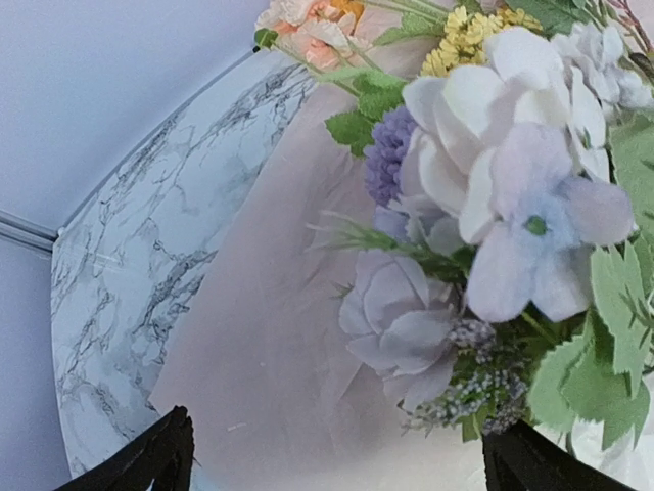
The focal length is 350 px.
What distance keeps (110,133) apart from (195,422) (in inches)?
13.68

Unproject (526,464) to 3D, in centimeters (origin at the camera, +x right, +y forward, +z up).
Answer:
(4.7, 6.4, -5.2)

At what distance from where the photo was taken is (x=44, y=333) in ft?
1.202

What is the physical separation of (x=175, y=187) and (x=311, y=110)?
0.143 metres

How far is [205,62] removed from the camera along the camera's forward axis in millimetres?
325

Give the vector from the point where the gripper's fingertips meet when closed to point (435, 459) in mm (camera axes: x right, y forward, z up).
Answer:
(49, 50, -48)

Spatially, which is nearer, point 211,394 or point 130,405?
point 211,394

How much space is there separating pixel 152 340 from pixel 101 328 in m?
0.092

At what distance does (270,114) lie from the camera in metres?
0.263

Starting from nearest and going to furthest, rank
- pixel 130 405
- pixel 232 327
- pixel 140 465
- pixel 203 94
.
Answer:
pixel 140 465, pixel 232 327, pixel 130 405, pixel 203 94

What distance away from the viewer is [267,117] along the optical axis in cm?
26.3

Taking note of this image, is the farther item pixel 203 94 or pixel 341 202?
pixel 203 94

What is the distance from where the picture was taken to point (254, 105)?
0.275 m

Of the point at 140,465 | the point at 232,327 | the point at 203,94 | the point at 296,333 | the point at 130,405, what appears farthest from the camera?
the point at 203,94

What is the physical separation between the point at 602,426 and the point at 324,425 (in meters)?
0.145

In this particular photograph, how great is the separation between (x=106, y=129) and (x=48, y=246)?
24.6 cm

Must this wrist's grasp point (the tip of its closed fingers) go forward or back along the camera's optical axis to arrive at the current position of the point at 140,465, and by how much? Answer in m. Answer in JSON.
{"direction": "back", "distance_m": 0.030}

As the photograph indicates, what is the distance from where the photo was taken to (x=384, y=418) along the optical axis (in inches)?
6.33

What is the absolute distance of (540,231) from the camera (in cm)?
6.3

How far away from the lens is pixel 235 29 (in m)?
0.303

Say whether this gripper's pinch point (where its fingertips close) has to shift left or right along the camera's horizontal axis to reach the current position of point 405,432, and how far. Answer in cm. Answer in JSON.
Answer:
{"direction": "right", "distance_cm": 3.5}

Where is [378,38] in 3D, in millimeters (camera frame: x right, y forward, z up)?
(36, 234, 168)

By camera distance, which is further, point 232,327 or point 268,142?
point 268,142

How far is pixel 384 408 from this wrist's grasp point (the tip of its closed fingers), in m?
0.079

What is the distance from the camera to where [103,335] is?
0.282 meters

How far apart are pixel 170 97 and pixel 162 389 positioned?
313 mm

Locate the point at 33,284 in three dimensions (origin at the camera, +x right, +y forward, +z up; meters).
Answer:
(-0.460, 0.389, -0.049)
